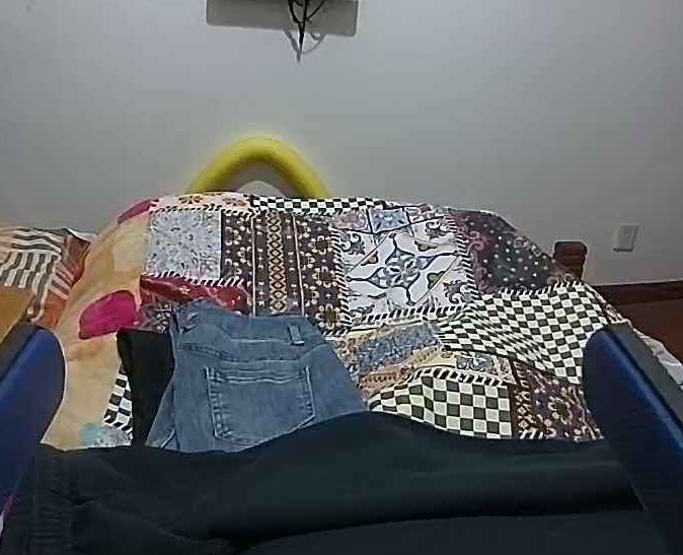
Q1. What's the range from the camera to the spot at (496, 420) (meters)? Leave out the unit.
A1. 0.63

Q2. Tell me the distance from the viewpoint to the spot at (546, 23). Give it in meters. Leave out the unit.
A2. 1.67

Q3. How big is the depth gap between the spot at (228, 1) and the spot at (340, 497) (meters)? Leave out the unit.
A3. 1.09

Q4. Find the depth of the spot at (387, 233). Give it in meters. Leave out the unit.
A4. 1.05

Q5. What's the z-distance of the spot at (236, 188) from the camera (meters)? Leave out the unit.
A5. 1.74

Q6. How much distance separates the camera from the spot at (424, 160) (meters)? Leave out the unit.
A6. 1.80

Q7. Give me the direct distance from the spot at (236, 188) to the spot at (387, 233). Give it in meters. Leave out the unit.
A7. 0.81

